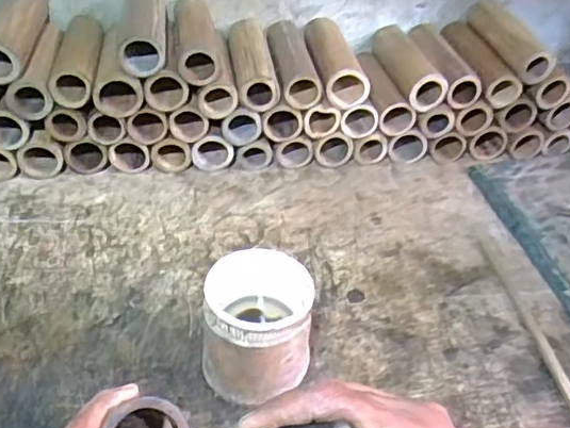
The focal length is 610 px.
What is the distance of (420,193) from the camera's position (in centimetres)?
86.0

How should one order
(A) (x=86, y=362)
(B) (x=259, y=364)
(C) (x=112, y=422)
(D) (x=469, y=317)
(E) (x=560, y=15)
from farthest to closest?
1. (E) (x=560, y=15)
2. (D) (x=469, y=317)
3. (A) (x=86, y=362)
4. (B) (x=259, y=364)
5. (C) (x=112, y=422)

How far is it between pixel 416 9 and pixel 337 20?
0.405 ft

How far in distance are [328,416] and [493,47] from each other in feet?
2.477

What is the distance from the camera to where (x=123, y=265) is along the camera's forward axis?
0.717 meters

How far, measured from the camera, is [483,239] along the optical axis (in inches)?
31.19

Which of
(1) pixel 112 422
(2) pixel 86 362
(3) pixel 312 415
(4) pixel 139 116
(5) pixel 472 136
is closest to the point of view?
(3) pixel 312 415

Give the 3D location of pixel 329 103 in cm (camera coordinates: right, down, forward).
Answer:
(6.1, -15.0, 82.8)

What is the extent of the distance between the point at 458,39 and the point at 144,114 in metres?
0.492

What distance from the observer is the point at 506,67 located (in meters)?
0.846

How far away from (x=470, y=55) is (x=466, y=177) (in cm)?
17.8

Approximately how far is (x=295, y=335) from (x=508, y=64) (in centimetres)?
53.5

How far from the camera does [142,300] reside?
0.679m

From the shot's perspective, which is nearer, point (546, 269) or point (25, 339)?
point (25, 339)

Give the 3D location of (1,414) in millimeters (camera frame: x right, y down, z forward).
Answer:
(-266, 188, 572)

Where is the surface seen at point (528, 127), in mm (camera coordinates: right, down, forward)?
(369, -131, 920)

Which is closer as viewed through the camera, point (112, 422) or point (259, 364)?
point (112, 422)

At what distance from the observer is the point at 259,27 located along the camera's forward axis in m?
0.905

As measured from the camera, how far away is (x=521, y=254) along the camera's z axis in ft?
2.510

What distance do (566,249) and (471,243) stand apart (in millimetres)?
116

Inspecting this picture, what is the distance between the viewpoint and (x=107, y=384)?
602mm

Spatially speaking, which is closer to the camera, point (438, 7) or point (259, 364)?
point (259, 364)

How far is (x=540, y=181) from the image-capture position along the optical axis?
87.7 cm
